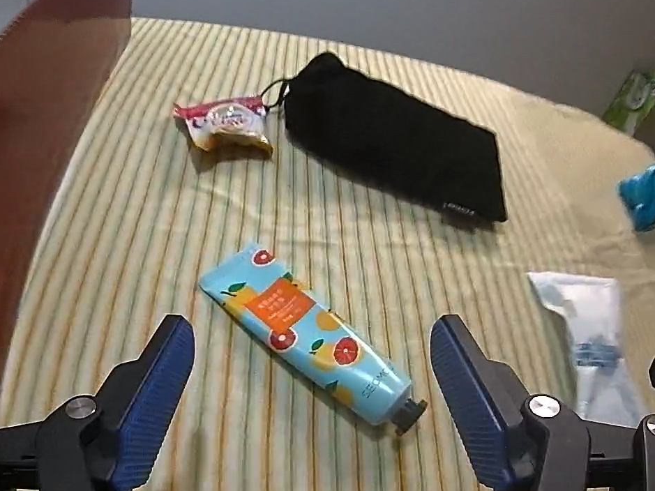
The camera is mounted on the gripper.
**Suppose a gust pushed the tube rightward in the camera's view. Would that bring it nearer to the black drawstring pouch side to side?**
Yes

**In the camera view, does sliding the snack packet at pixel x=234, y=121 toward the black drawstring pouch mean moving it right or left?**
Right

